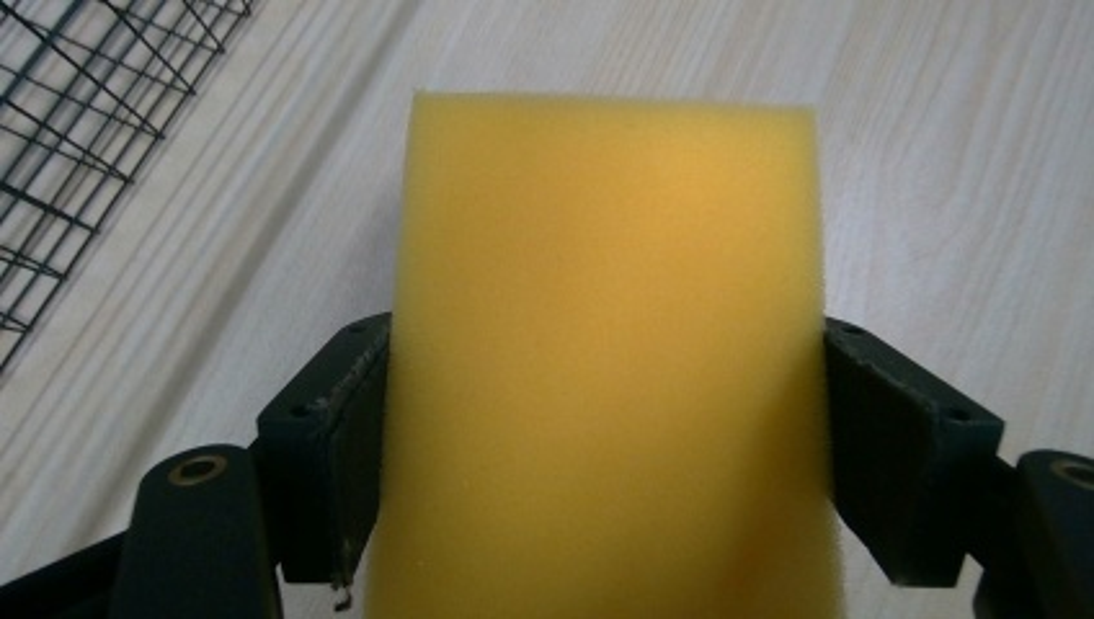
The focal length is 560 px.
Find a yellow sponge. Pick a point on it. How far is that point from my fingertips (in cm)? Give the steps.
Where the fingertips would meet: at (594, 346), depth ≈ 11.4 cm
Yellow sponge: at (605, 457), depth ≈ 8.0 cm
Forward = object depth − fingertip depth = 8.0 − 11.4 = -3.4 cm
Right of the fingertips ≈ -0.1 cm
Down from the fingertips ≈ 1.4 cm
Straight-line distance = √(forward² + right² + down²) = √((-3.4)² + (-0.1)² + 1.4²) = 3.7 cm
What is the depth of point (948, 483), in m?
0.07
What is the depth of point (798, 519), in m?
0.08
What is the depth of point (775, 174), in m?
0.09
